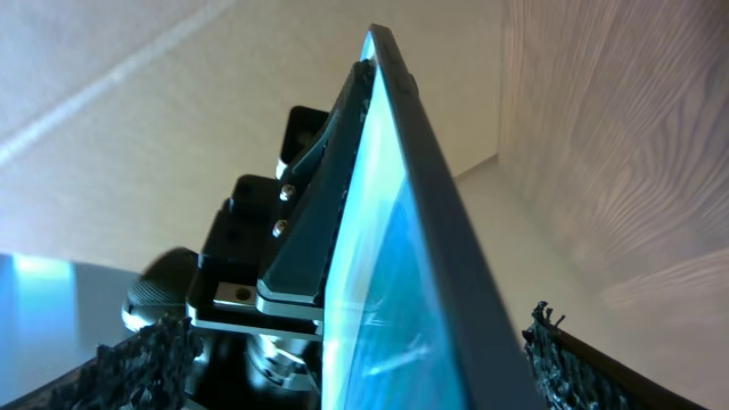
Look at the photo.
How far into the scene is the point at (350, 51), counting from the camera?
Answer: Close to 46.0 cm.
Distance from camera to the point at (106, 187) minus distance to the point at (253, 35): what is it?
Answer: The point at (106, 187) is 8.0 cm farther back.
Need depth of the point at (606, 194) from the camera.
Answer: Its depth is about 50.9 cm.
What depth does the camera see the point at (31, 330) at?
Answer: That's 139.0 cm.
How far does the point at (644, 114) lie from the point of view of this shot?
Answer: Its depth is about 35.8 cm.
